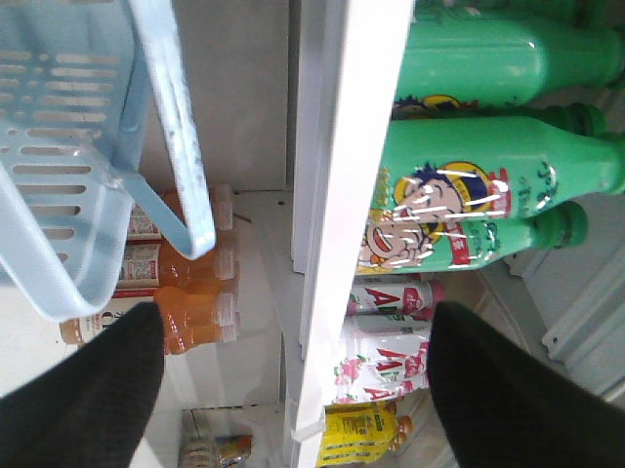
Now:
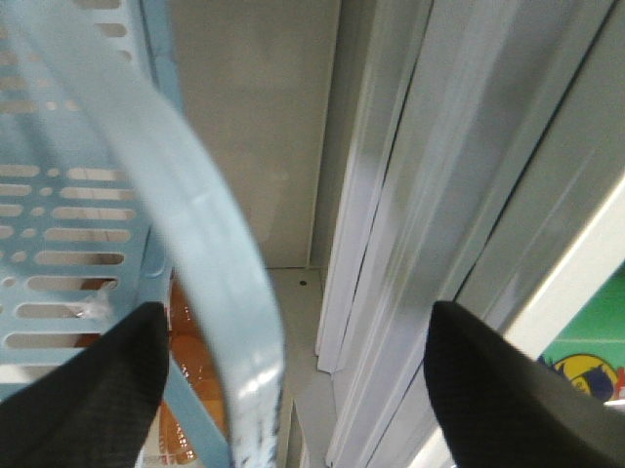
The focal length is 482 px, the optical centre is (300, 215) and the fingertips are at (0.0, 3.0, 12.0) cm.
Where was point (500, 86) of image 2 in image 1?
out of view
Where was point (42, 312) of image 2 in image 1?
[40, 152]
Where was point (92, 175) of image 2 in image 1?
[74, 59]
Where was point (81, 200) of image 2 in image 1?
[67, 77]
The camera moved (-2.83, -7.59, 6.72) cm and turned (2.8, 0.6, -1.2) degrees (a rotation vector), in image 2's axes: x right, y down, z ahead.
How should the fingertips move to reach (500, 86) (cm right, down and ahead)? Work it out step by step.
Same point in image 1: out of view, so can't triangulate
Depth ≈ 12.8 cm
Right of the camera = (x − centre x) × depth / focal length = (500 − 300) × 12.8 / 482 = 5.3 cm
Down from the camera = (y − centre y) × depth / focal length = (86 − 215) × 12.8 / 482 = -3.4 cm
Offset = (right, down, depth) − fingertips = (5.3, -3.4, 12.8) − (0.0, 3.0, 12.0) = (5.3, -6.4, 0.8) cm
Would closing now pinch that exact spot? no
